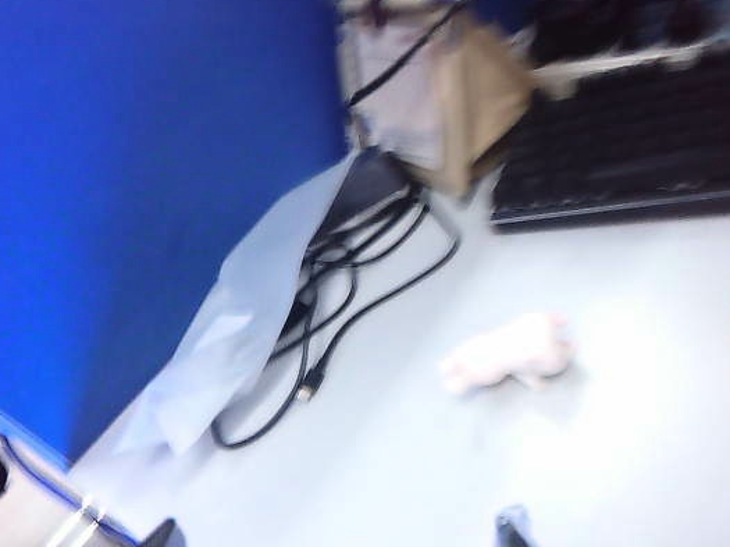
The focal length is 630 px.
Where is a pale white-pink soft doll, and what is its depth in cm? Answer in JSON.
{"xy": [526, 350], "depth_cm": 34.5}
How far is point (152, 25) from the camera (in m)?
0.48
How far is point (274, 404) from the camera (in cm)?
43.5
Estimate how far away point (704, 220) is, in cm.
37.7
